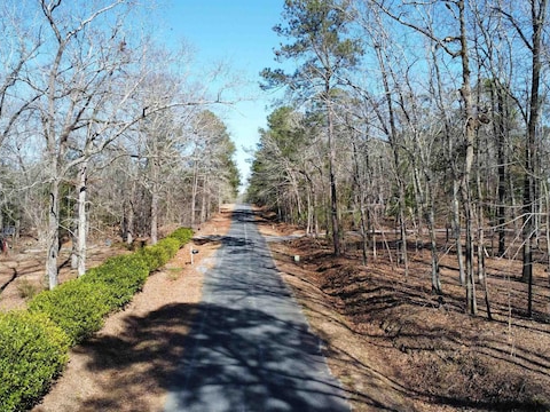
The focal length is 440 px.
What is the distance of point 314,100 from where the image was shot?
14207 mm

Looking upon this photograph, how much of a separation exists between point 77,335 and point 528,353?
795 centimetres

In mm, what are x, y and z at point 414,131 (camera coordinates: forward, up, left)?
(10639, 1833, -3401)

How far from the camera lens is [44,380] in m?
6.13

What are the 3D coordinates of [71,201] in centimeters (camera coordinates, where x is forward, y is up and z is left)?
(3317, 31, 1544)

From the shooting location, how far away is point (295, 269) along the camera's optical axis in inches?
729

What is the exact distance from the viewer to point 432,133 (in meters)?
13.5

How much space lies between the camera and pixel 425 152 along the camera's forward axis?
13011 millimetres

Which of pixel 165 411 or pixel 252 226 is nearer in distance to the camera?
pixel 165 411

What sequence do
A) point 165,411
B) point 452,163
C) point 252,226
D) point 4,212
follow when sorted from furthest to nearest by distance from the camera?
point 252,226, point 4,212, point 452,163, point 165,411

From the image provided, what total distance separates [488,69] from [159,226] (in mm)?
30359

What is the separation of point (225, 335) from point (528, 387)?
5690mm

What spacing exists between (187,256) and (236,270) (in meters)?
5.06

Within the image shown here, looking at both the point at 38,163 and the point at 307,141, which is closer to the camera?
the point at 38,163

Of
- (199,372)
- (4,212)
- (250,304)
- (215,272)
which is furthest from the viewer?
(4,212)

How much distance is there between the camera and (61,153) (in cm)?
1032

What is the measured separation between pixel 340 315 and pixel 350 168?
12.6 meters

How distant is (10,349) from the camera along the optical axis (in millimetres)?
5478

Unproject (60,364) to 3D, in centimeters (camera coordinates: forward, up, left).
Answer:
(671, -244, 330)

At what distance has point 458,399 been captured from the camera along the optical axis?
6.55 m

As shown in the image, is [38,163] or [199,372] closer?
[199,372]

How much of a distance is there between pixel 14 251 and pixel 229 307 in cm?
2294

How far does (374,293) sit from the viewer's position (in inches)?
504
